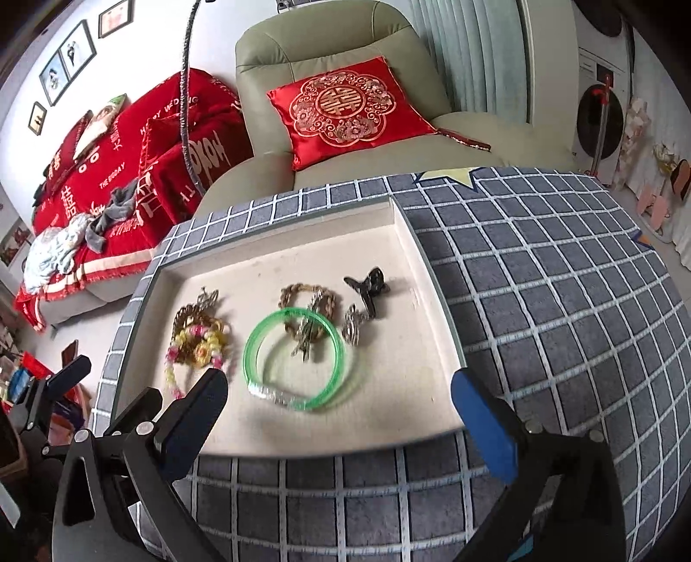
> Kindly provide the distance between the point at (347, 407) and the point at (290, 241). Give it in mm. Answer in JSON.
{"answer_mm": 176}
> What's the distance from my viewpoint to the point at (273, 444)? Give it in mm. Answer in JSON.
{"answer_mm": 159}
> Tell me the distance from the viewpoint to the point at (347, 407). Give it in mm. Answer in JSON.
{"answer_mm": 166}
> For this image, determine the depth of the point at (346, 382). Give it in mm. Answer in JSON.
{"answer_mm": 176}
